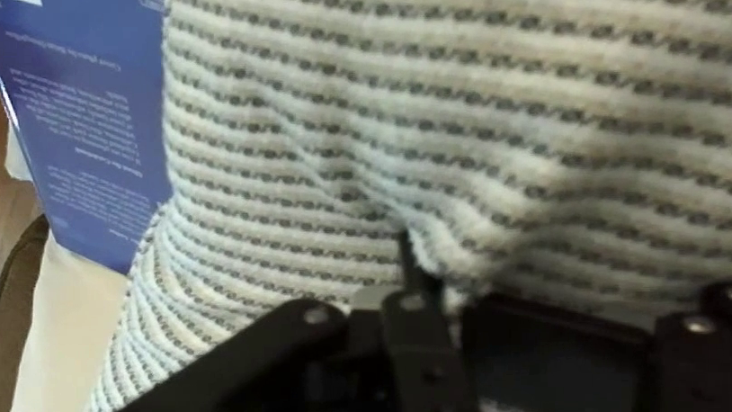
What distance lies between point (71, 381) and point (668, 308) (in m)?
0.412

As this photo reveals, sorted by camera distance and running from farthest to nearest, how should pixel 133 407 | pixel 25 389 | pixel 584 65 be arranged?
pixel 25 389 → pixel 584 65 → pixel 133 407

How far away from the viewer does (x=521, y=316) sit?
5.02 inches

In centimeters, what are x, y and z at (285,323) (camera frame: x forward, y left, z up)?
(11.6, 1.4, -2.1)

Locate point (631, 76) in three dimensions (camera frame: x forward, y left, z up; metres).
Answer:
(0.113, -0.043, 0.021)

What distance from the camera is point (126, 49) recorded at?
0.298 m

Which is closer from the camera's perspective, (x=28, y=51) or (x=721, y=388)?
(x=721, y=388)

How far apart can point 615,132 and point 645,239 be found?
0.99 inches

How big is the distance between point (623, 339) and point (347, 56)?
0.235 feet

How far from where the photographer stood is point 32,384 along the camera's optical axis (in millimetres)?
469

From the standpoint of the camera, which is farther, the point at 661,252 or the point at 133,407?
the point at 661,252

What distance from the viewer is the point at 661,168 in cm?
12.3

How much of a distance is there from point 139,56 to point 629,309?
23.9cm

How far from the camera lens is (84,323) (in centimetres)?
44.2

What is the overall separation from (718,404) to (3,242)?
1443 millimetres

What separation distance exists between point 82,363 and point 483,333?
1.279ft

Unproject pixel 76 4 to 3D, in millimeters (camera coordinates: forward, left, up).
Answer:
(294, 134, 93)

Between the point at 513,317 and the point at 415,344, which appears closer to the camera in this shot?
the point at 415,344

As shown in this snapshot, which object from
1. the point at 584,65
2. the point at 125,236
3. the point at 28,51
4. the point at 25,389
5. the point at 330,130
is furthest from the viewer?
the point at 25,389

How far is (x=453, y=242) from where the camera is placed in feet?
0.442

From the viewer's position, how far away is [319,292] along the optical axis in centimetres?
16.3

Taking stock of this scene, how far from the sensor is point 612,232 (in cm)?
13.0

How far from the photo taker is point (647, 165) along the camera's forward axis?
124 mm
